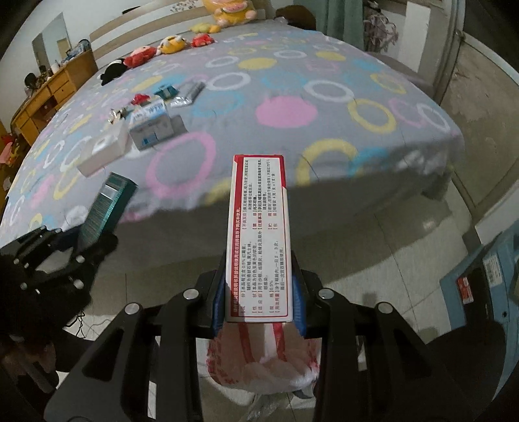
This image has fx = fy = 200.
Q1. What's the length of the vector from the white box @ [150, 126] to the slim red-and-white box @ [258, 271]?
A1. approx. 10.4 inches

Q2. Would the slim red-and-white box @ [258, 271] make it through a 0.6 inches-wide passage?
A2. no

Q3. Quick one: the slim red-and-white box @ [258, 271] or the white box @ [150, 126], which is farther out from the camera?
A3. the white box

